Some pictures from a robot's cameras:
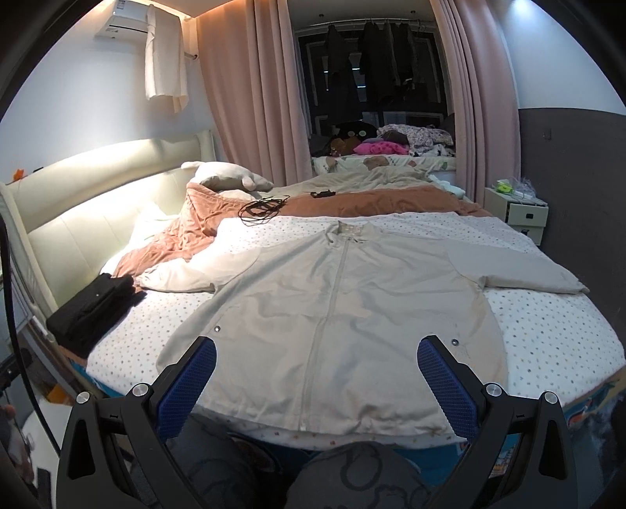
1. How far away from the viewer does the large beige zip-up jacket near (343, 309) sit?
48.7 cm.
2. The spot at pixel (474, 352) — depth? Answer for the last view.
31.9 cm.
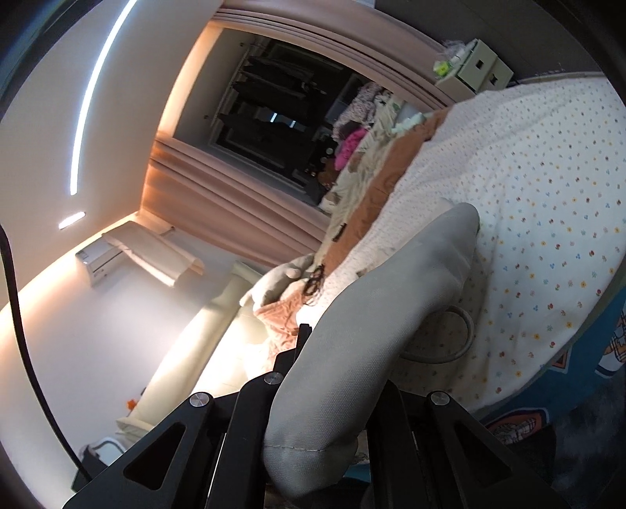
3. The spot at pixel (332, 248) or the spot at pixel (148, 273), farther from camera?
The spot at pixel (148, 273).
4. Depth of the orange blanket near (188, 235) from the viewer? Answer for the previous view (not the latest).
107.7 cm.
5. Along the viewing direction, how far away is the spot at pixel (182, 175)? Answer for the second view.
183.2 cm.
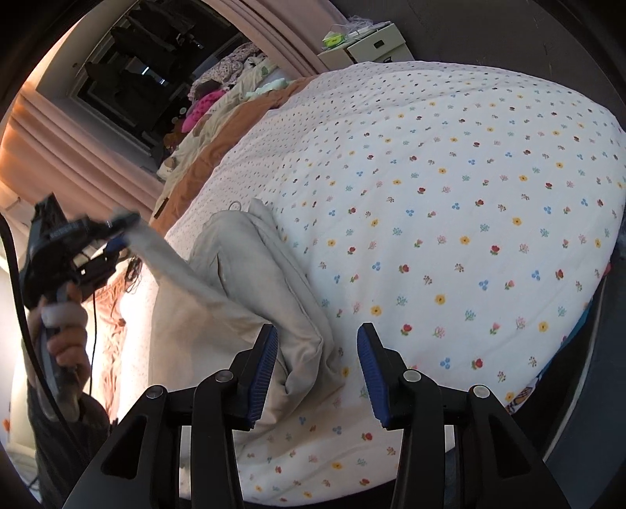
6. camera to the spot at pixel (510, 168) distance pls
14.1 cm.
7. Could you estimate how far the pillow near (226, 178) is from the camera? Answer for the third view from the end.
125.0 cm.
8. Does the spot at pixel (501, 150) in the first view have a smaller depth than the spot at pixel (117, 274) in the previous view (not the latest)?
Yes.
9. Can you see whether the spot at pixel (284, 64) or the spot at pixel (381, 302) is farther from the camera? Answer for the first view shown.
The spot at pixel (284, 64).
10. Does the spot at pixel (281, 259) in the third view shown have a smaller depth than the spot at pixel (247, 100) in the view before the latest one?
Yes.
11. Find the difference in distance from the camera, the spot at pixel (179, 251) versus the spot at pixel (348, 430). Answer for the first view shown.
68.9 cm.
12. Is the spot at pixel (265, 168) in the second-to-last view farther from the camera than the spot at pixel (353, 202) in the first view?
Yes.
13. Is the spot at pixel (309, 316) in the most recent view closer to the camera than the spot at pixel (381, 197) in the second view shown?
Yes.
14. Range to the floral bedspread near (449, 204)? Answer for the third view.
16.7 cm.
